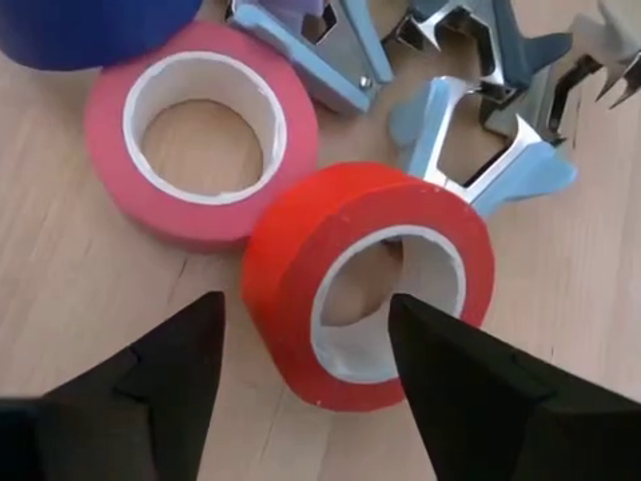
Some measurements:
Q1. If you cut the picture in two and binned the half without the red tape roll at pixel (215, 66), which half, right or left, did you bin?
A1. right

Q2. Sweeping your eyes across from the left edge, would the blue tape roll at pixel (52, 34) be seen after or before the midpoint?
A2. before

